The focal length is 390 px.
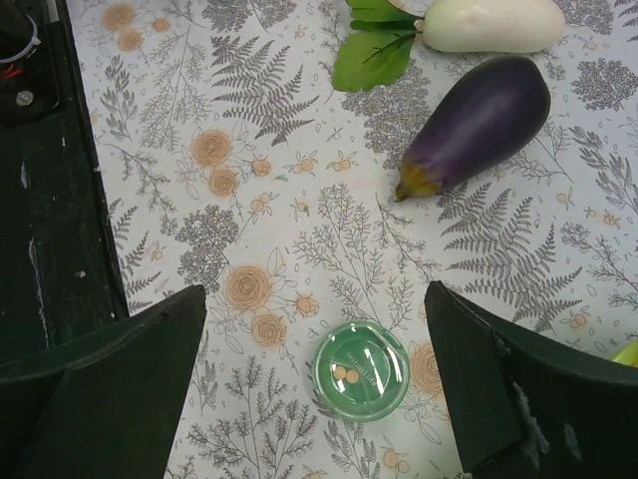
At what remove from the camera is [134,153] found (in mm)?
393

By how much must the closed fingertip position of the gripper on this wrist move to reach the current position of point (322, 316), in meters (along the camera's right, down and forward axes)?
(0.004, 0.043, 0.183)

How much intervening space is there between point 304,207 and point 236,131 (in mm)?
108

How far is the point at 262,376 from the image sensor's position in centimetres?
32.3

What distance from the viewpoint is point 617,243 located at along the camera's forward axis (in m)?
0.329

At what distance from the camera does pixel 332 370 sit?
310mm

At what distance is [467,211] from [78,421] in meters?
0.334

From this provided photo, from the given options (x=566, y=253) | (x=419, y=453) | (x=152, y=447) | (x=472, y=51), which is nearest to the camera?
(x=152, y=447)

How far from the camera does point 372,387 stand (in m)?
0.301

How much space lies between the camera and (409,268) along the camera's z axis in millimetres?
338

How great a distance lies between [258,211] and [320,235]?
0.205ft

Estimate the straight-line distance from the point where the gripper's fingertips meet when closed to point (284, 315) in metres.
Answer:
0.193

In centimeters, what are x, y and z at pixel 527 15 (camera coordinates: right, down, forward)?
(18.4, -20.2, 34.2)

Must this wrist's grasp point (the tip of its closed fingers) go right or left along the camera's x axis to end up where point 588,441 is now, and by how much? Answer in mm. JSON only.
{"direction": "right", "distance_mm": 44}

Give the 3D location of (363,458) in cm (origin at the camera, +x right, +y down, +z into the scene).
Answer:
(3.4, 16.5, 30.0)

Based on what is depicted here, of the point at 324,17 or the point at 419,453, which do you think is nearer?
the point at 419,453

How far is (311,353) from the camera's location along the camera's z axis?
1.065ft

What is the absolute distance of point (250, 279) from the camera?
346 mm

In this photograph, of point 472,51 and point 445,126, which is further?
point 472,51

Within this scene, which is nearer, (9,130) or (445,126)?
(445,126)

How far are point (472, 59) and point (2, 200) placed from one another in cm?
49.4

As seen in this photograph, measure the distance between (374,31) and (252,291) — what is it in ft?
0.912

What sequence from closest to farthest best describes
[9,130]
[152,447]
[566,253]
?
1. [152,447]
2. [566,253]
3. [9,130]

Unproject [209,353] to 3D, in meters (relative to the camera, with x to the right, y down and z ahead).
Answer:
(-0.093, 0.093, 0.332)

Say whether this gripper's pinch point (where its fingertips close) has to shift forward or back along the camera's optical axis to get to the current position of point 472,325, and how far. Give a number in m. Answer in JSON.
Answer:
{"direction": "back", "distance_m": 0.043}

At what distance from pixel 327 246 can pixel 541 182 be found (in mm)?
202

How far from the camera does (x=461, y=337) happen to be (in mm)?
114
